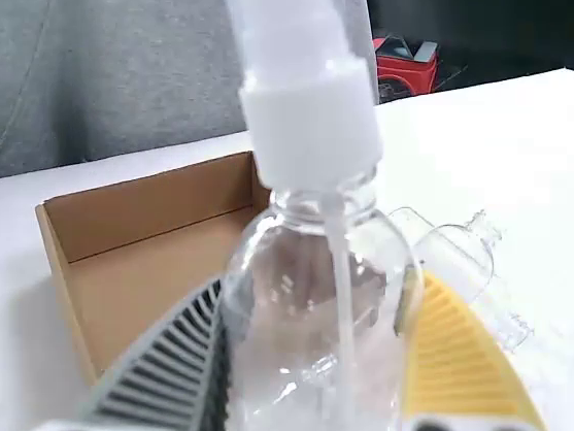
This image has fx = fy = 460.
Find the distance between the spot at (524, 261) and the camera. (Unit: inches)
Approx. 12.7 inches

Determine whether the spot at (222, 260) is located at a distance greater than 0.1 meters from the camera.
Yes

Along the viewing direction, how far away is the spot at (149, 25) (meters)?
Approx. 0.448 meters

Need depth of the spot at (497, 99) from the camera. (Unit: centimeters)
Approx. 55.8 centimeters

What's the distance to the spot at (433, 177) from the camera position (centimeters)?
Approx. 41.9 centimeters

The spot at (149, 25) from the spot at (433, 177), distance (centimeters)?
Approx. 30.4 centimeters

